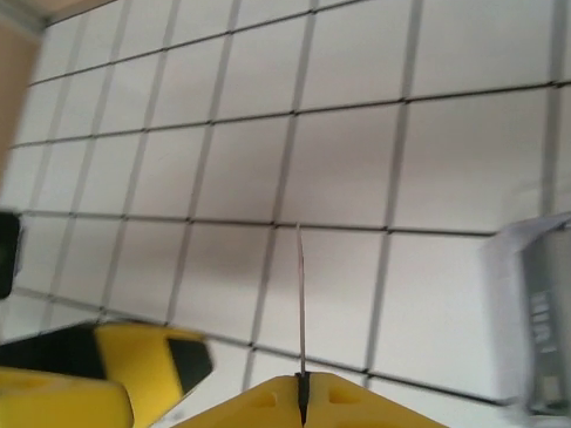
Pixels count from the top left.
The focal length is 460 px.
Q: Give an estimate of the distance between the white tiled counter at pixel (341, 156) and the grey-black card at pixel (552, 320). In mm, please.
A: About 193mm.
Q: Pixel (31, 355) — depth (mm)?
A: 208mm.
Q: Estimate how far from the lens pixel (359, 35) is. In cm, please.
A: 38.8cm from the camera.
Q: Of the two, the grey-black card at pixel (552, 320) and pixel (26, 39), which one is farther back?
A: Pixel (26, 39).
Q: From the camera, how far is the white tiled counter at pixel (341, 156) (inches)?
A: Approximately 14.4in.
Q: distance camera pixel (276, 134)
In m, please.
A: I'd estimate 0.411m.
